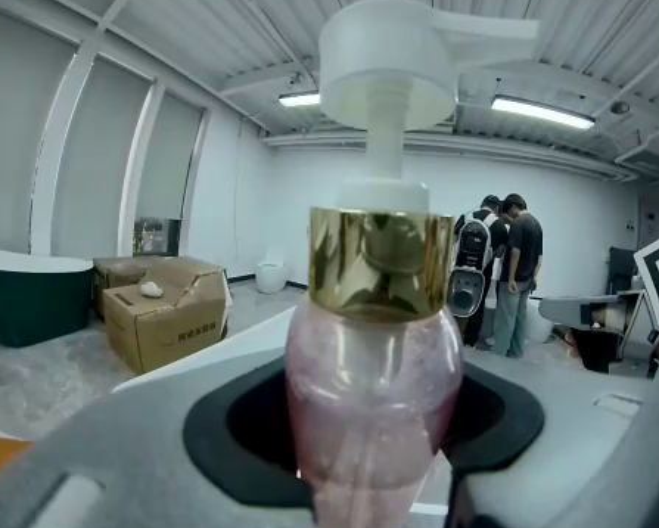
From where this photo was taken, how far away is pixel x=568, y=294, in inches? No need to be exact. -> 91 in
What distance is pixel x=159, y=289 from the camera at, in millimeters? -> 1519 mm
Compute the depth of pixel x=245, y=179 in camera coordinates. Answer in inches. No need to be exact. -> 140 in
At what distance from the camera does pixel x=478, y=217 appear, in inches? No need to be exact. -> 71 in
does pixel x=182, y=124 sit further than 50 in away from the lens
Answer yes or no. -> Yes
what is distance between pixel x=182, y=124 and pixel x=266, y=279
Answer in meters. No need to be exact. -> 2.51 m
